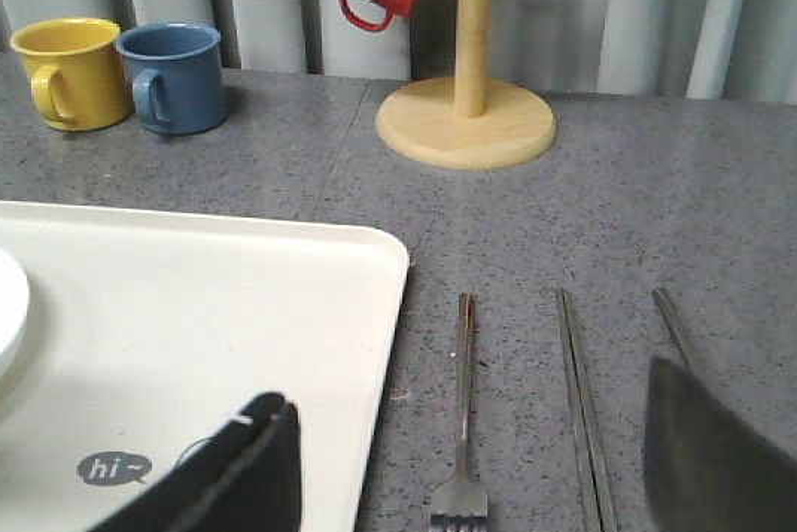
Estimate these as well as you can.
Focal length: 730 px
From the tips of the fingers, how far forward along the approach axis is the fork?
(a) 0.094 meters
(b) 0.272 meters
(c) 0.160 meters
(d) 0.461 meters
c

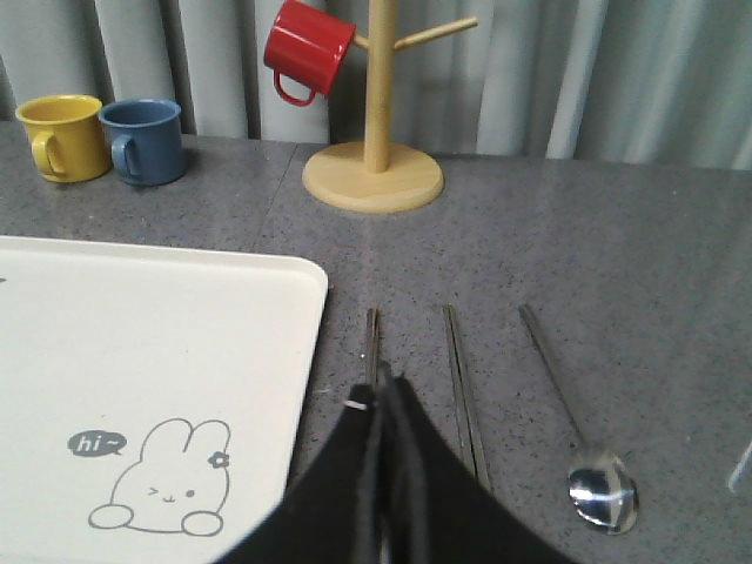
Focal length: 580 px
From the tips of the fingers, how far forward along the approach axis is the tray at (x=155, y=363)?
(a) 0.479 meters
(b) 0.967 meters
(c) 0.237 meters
c

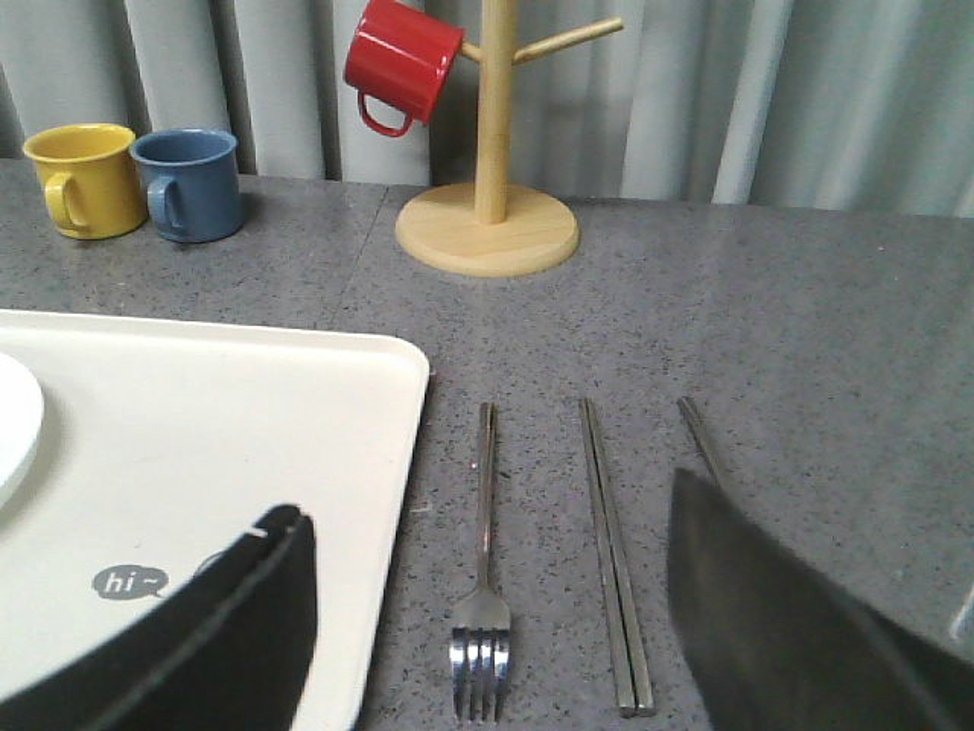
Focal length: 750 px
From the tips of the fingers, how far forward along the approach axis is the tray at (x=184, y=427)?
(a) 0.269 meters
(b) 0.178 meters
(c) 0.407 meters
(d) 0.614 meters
a

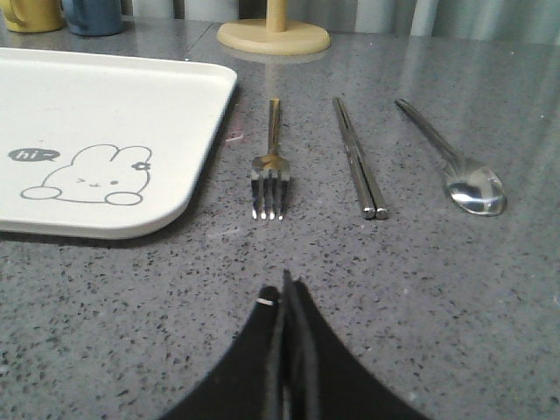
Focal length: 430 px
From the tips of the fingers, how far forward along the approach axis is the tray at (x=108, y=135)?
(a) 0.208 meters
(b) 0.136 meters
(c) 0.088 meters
a

